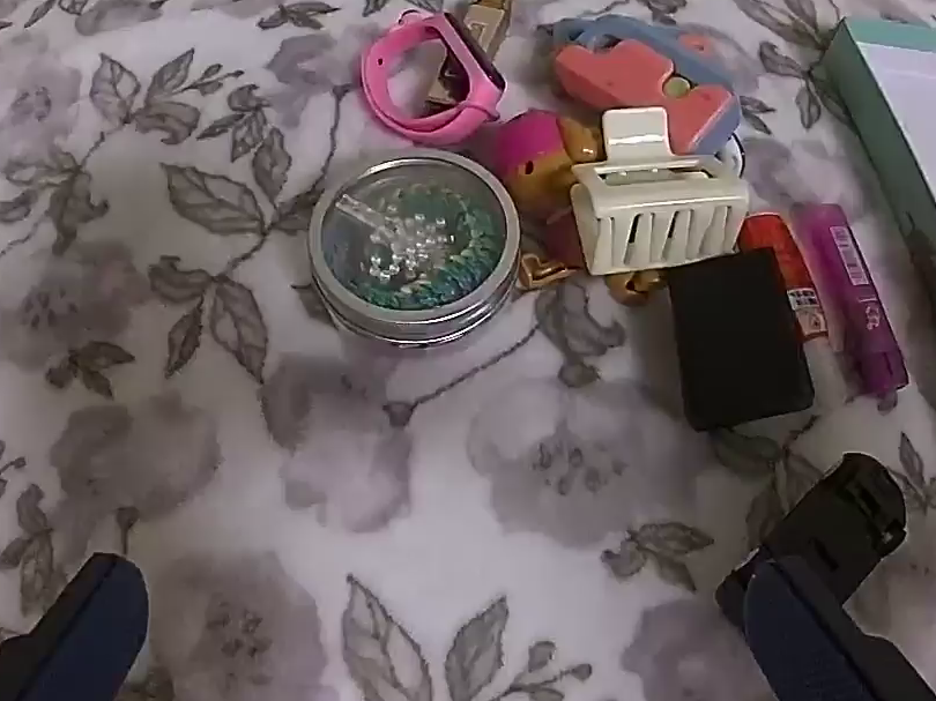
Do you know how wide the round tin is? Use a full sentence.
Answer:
The width of the round tin is 69 mm.
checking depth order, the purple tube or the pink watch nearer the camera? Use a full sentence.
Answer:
Checking the purple tube against the pink watch, the one with less depth is the purple tube.
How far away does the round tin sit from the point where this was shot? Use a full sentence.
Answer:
Relative to the camera, the round tin sits at a depth of 231 mm.
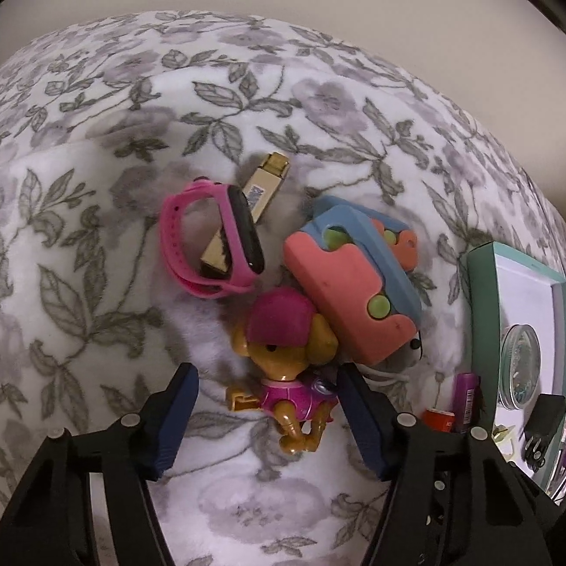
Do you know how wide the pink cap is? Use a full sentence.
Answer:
The width of the pink cap is 26 mm.
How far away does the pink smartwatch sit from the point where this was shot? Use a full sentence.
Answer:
Relative to the camera, the pink smartwatch sits at a depth of 110 mm.
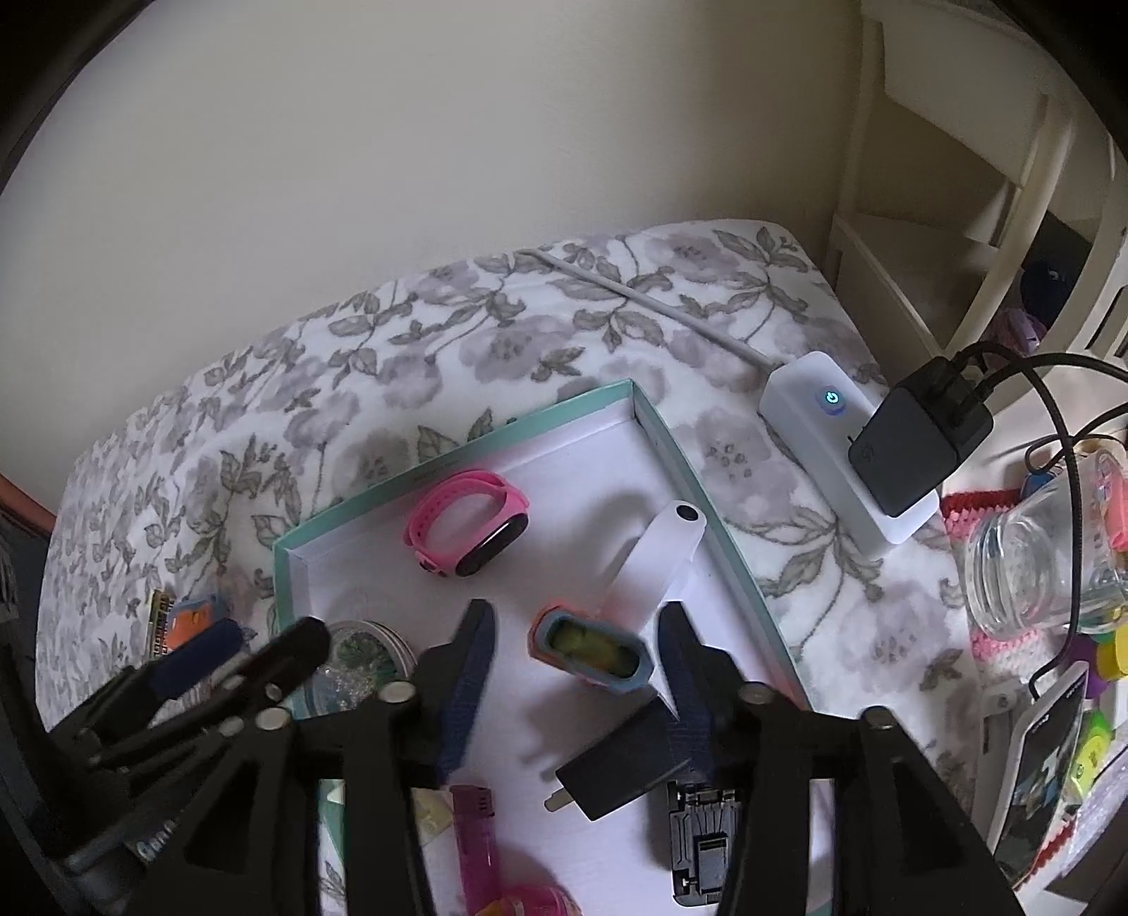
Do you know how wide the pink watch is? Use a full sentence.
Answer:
The width of the pink watch is 60 mm.
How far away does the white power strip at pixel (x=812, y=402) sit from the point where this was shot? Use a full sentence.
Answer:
Relative to the camera, the white power strip at pixel (x=812, y=402) sits at a depth of 200 mm.
